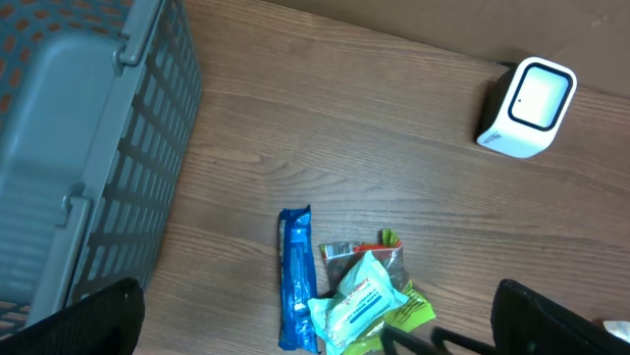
The real-world distance between point (40, 148) and point (548, 224) is approximately 30.0 inches.
The z-distance from the camera to point (499, 217) is 20.1 inches.
Behind point (154, 90), at a greater camera distance, sits point (147, 236), by 2.8 inches.
The depth of point (136, 116) is 10.1 inches.
